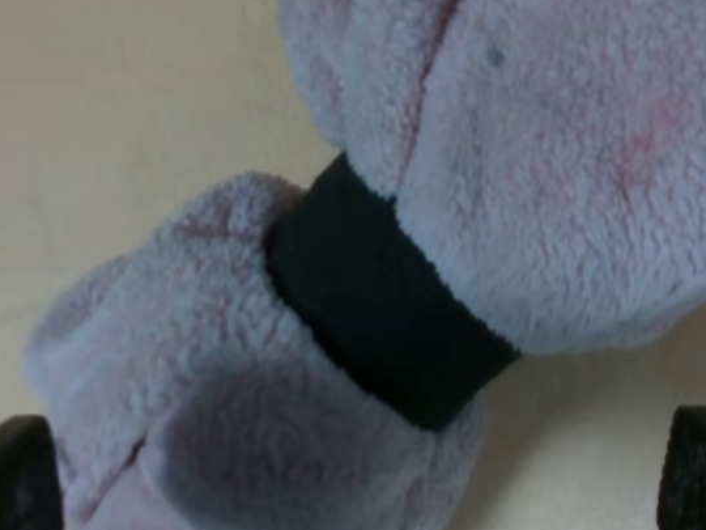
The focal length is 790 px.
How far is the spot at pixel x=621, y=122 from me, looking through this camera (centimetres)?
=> 12.5 cm, roughly.
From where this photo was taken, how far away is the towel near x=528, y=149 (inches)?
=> That's 5.2 in.
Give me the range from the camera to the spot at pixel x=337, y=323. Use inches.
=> Approximately 5.8 in.
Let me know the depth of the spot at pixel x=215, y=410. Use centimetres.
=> 14.2 cm, roughly.
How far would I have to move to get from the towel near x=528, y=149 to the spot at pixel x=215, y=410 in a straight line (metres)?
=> 0.071 m or so.
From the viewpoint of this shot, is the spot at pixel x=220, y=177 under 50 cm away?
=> yes
